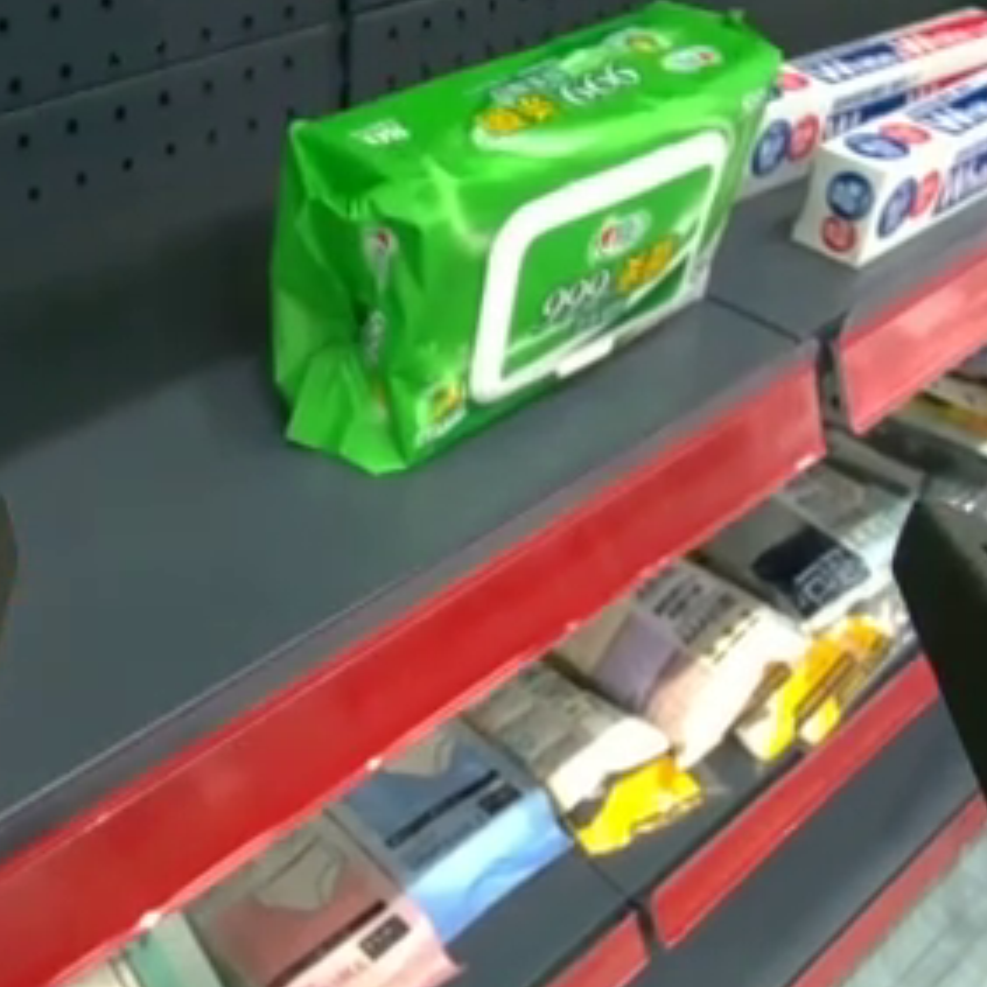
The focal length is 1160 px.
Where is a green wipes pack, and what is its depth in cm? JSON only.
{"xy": [505, 201], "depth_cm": 34.7}
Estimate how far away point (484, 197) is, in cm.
34.1
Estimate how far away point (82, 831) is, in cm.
30.5
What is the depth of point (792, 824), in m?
0.848
